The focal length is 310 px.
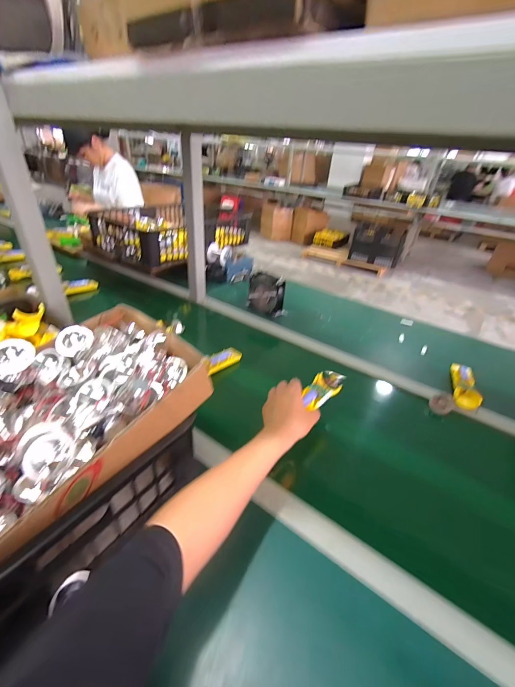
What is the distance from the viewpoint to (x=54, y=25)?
0.481 metres

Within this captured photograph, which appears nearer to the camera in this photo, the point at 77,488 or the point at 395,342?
the point at 77,488

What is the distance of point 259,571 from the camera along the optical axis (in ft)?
1.324

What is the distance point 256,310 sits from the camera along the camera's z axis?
1.025 m

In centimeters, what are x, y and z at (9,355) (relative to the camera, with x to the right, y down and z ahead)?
(-32.5, 1.5, 40.2)

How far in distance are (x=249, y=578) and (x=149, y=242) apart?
97.3 centimetres

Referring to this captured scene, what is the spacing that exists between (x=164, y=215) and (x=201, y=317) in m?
0.650

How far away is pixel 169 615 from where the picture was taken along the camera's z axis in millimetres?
253

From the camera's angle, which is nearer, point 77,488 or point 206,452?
point 77,488

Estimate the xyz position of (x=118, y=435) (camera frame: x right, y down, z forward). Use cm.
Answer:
(-15.1, 10.1, 33.5)

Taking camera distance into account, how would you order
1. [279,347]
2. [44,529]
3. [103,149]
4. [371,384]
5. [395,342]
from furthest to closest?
[103,149] > [279,347] > [395,342] > [371,384] > [44,529]

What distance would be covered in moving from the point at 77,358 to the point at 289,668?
0.445 metres

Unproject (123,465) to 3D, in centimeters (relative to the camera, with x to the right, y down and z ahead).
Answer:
(-15.8, 14.4, 36.3)

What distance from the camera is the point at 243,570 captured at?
15.85 inches

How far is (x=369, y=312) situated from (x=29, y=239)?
37.37 inches

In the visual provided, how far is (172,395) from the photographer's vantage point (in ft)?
1.260

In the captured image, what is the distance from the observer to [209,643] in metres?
0.344

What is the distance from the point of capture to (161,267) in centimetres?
109.5

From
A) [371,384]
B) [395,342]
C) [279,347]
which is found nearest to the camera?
[371,384]

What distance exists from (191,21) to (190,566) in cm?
48.7

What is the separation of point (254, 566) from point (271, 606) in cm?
4.7

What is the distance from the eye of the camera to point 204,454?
0.526 metres
